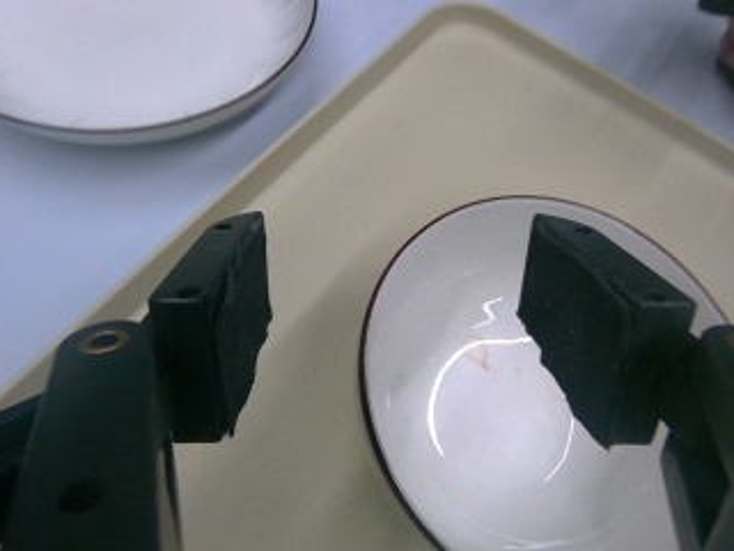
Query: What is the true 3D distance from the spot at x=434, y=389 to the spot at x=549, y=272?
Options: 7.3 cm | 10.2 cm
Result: 10.2 cm
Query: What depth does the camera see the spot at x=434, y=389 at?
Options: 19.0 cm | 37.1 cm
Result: 19.0 cm
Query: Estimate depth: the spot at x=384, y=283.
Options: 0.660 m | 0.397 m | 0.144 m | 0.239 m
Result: 0.144 m
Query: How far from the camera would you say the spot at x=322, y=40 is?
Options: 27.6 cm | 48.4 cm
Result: 27.6 cm
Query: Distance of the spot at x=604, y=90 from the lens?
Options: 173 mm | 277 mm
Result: 277 mm
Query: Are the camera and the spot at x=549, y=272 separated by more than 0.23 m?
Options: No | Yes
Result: No
